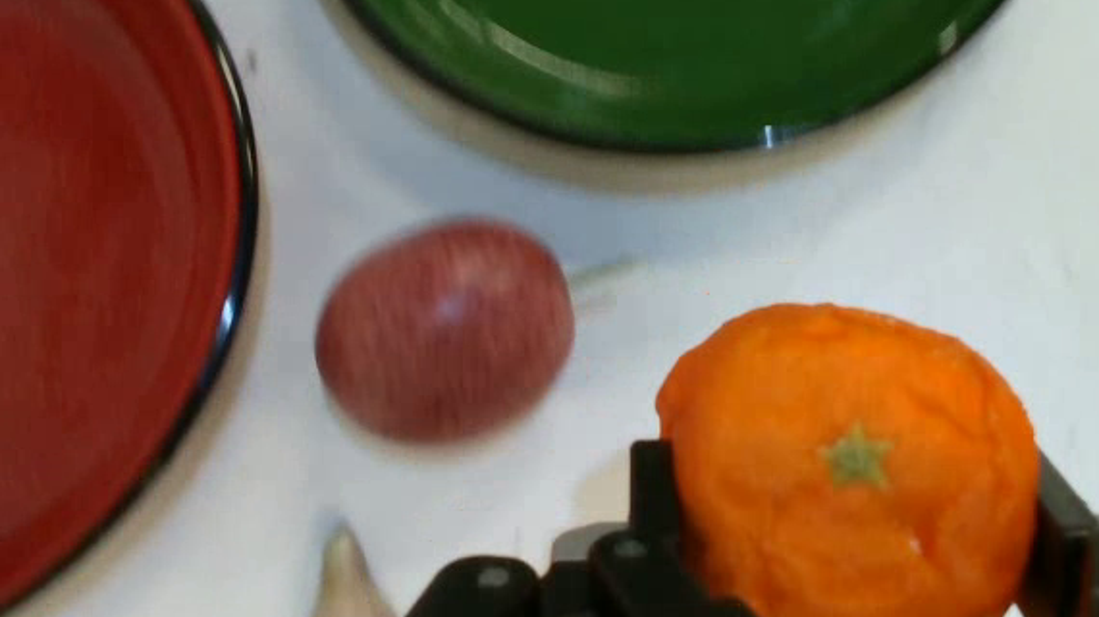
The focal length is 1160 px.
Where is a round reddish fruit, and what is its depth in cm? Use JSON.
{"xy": [448, 328], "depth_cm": 28.2}
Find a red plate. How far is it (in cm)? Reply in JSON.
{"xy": [126, 135], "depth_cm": 34.0}
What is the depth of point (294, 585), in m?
0.32
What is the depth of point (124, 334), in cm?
33.0
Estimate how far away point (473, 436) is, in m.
0.30
